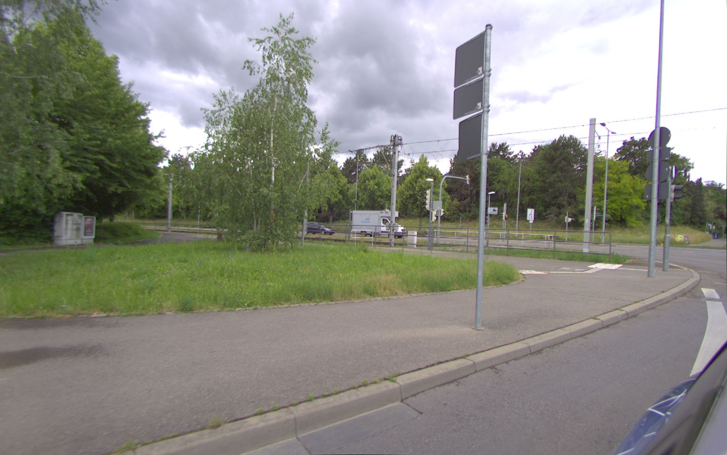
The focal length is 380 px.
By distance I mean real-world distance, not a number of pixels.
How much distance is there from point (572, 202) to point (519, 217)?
58.9ft

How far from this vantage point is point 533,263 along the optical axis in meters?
14.5

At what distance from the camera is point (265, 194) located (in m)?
11.6

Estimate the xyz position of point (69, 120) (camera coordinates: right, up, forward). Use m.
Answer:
(-14.05, 4.79, 18.30)

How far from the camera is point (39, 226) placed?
16984 millimetres

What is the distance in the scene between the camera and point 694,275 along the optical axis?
37.1 ft

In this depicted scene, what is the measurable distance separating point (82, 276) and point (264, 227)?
17.5ft

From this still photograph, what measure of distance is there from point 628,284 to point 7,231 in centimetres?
2232

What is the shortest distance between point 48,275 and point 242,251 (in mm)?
5142

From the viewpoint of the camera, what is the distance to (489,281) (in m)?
9.03

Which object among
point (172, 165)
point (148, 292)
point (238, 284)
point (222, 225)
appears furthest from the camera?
point (172, 165)

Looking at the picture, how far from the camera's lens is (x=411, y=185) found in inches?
1949

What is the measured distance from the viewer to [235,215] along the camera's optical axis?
12.5 metres

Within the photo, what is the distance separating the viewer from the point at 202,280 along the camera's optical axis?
286 inches

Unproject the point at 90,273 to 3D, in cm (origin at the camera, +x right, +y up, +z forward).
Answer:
(-530, -95, 743)

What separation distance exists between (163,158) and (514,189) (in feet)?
208

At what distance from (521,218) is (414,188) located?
28628 millimetres

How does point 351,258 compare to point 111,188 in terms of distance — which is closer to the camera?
point 351,258

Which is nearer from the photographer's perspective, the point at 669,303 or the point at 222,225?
the point at 669,303

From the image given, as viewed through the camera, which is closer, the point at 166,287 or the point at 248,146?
the point at 166,287

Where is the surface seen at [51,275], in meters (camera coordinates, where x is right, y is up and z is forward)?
(-5.94, -0.96, 7.27)

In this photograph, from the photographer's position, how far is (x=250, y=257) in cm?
1025

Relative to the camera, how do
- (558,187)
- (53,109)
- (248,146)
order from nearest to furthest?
1. (53,109)
2. (248,146)
3. (558,187)
